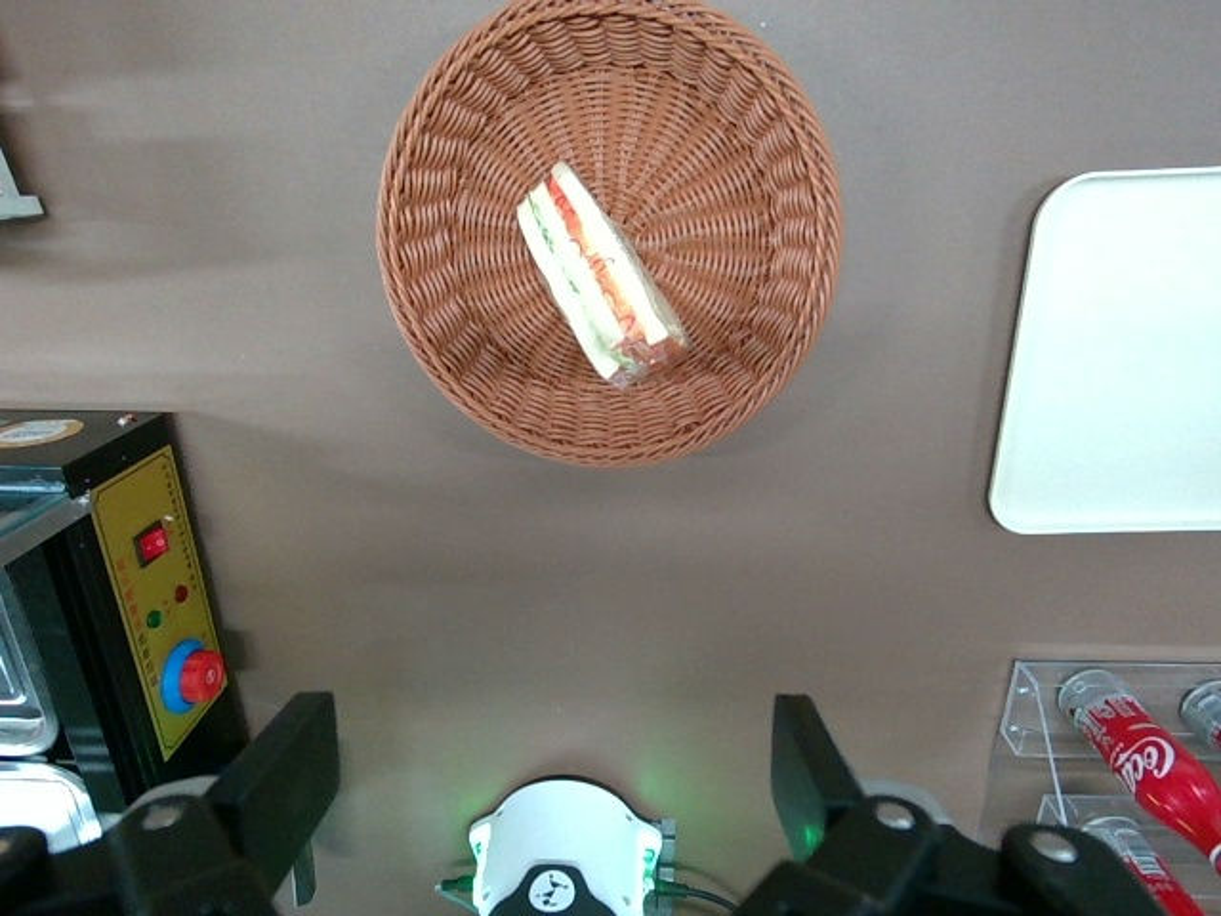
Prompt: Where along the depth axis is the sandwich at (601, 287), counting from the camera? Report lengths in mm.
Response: 431 mm

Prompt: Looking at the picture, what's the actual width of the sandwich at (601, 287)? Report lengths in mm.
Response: 54 mm

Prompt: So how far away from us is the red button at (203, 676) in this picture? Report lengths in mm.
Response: 613 mm

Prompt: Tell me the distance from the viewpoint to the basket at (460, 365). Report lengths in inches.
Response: 20.2 in

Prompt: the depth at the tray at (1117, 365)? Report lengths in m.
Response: 0.535 m

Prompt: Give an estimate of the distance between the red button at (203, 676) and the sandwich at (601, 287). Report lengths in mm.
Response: 473 mm

